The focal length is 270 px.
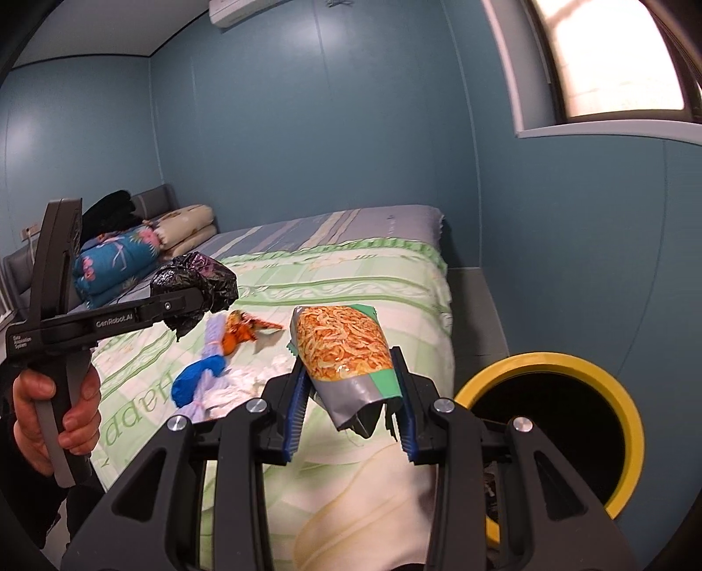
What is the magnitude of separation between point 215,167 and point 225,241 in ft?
2.38

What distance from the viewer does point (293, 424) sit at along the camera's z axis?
0.08m

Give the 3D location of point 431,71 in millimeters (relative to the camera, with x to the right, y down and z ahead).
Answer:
(501, -1315, 1217)

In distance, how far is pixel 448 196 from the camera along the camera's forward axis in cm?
157.9

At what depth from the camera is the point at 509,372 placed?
301 mm

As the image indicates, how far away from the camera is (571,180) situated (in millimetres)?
409

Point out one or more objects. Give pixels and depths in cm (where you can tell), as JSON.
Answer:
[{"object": "bed", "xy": [351, 281], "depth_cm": 65.8}, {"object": "snack packet", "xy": [345, 352], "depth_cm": 9.7}, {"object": "bin", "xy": [623, 395]}]

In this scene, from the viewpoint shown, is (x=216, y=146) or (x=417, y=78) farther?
(x=216, y=146)

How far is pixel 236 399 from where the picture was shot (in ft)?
1.14

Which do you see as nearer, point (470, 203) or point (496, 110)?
point (496, 110)

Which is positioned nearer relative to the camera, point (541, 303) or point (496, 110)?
point (541, 303)

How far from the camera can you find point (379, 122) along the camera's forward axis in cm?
147.6

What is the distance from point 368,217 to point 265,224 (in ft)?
3.11

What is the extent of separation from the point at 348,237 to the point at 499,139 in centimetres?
81.0

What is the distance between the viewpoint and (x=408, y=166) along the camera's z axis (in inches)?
61.58

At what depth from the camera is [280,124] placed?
1623 mm

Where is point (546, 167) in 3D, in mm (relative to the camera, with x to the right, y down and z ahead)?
(520, -312, 523)

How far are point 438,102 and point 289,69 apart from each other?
104.9cm
